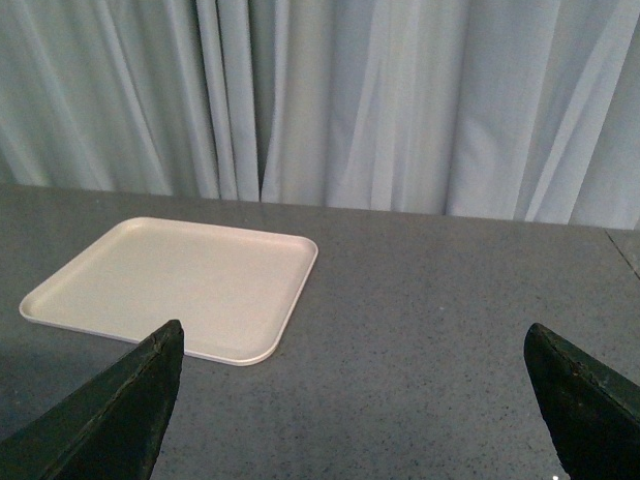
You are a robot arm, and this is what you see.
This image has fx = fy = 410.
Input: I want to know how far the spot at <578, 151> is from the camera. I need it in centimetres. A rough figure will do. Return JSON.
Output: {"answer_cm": 54}
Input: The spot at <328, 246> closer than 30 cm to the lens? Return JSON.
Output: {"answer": false}
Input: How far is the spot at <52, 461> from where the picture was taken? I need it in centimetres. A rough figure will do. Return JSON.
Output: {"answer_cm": 6}
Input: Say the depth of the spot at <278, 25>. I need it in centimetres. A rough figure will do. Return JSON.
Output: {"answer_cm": 53}
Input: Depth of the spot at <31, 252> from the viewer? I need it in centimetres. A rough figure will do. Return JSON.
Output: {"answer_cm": 59}
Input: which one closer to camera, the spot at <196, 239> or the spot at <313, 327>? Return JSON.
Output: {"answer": "spot at <313, 327>"}
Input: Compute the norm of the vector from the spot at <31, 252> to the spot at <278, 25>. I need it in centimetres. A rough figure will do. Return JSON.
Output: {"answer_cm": 47}
